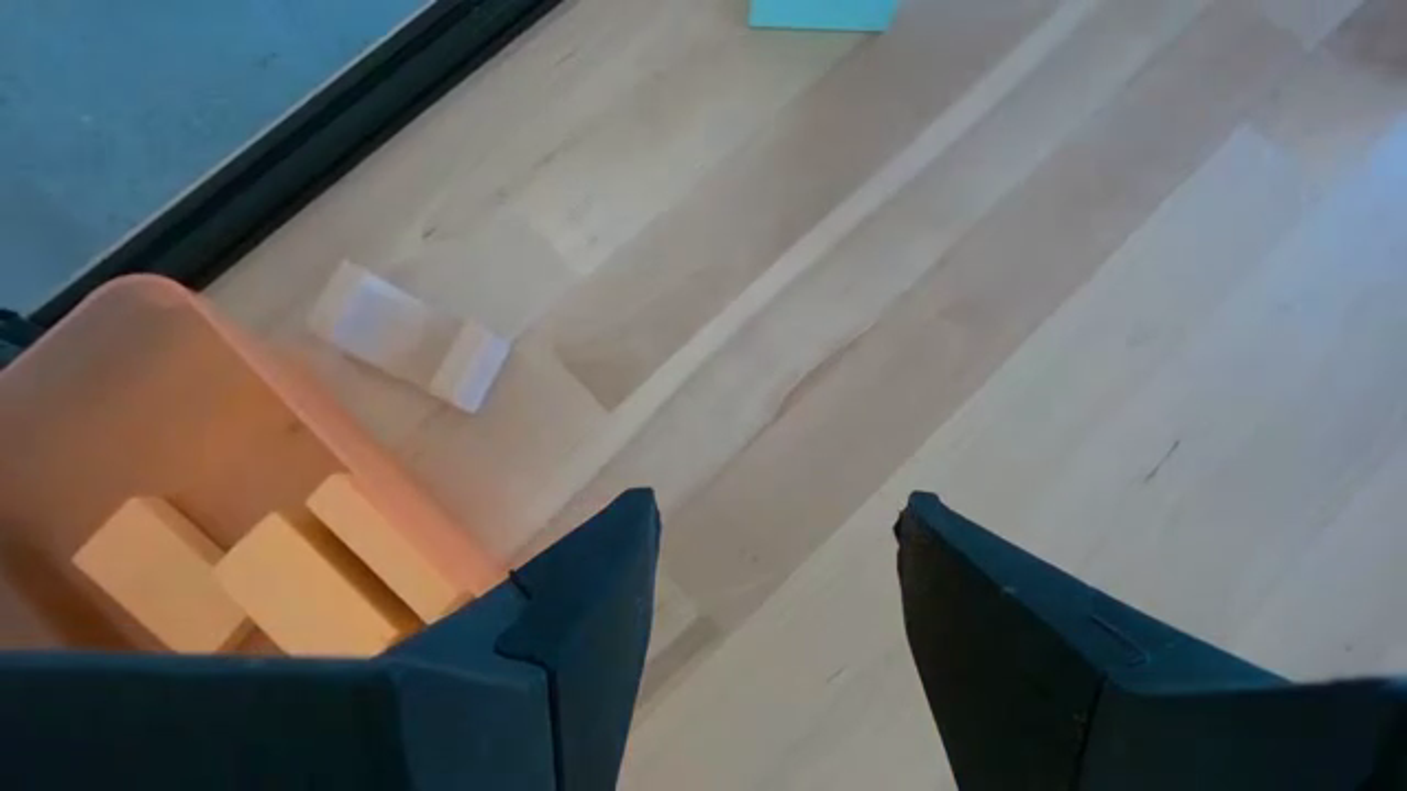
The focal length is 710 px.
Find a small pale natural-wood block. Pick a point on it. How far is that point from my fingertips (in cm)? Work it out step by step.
Where the fingertips would meet: pixel (775, 527), depth ≈ 11.0 cm
Small pale natural-wood block: pixel (148, 556), depth ≈ 24.7 cm
Ahead = object depth - fingertip depth = 24.7 - 11.0 = 13.7 cm
Right of the fingertips ≈ -20.7 cm
Down from the fingertips ≈ 3.5 cm
Distance = √(ahead² + right² + down²) = √(13.7² + (-20.7)² + 3.5²) = 25.1 cm
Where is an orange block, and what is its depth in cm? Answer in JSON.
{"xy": [339, 504], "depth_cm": 23.8}
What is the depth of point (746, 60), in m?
0.309
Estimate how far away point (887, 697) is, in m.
0.272
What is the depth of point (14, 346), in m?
0.246
